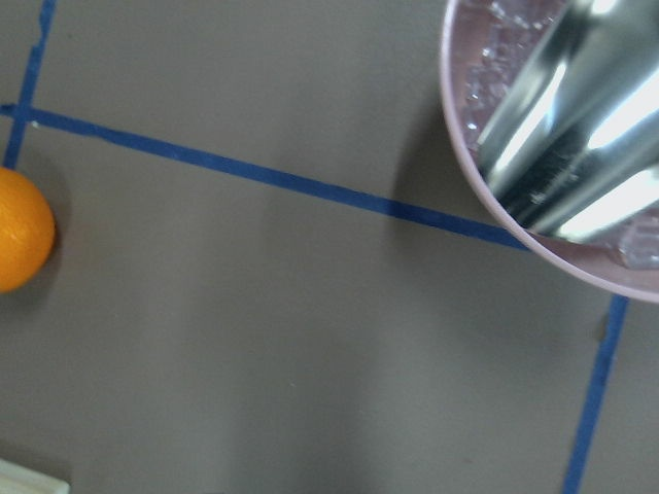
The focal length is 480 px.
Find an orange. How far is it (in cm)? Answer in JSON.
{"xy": [26, 215], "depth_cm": 28.5}
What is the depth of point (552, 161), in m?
0.227
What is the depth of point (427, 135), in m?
0.298
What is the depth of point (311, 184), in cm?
30.5
